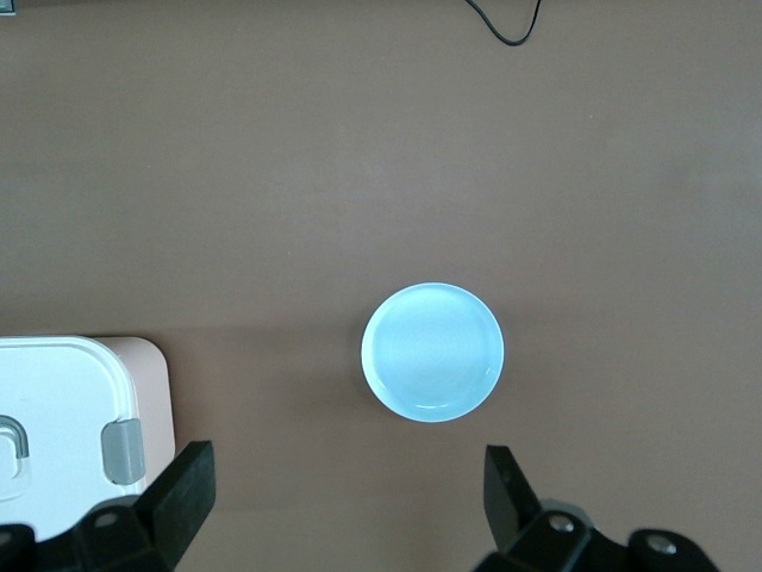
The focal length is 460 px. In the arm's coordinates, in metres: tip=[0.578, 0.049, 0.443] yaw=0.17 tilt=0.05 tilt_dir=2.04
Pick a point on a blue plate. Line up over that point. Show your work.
Blue plate: pixel (432, 340)
Going straight down, the gripper lands at: (377, 311)
Offset right in the picture ≈ 0.071 m
Offset up in the picture ≈ -0.041 m
Picture right, in the arm's axes = (cos(yaw), sin(yaw)) = (cos(0.17), sin(0.17)) = (0.986, 0.169)
Picture up, in the arm's axes = (-sin(yaw), cos(yaw)) = (-0.169, 0.986)
Move = offset right × picture right + offset up × picture up = 0.071 × (0.986, 0.169) + (-0.041) × (-0.169, 0.986) = (0.077, -0.028) m
Target = tip + move = (0.578, 0.049) + (0.077, -0.028) = (0.655, 0.021) m
Length of the move = √(0.077² + (-0.028)²) = 0.082 m
Lined up already (within 0.02 m)? 0.082 ≥ 0.02, so no
